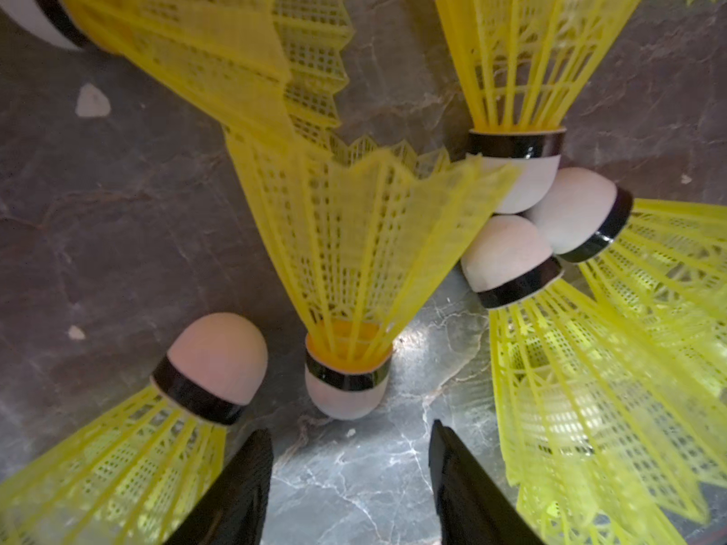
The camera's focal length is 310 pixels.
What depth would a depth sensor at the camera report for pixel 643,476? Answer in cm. In camera coordinates, pixel 643,476 has a depth of 8.5 centimeters.
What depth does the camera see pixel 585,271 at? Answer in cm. Pixel 585,271 appears at a camera distance of 10.6 centimeters.
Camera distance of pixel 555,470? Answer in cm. Pixel 555,470 is at a depth of 10.1 centimeters.
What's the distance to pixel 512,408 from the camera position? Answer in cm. Along the camera's viewing axis, pixel 512,408 is 10.6 centimeters out.
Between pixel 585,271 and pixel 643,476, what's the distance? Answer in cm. The actual distance between pixel 585,271 and pixel 643,476 is close to 5.6 centimeters.
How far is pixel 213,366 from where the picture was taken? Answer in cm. From where the picture was taken, pixel 213,366 is about 7.7 centimeters away.
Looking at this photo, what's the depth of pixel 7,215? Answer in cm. From the lens, pixel 7,215 is about 8.1 centimeters away.
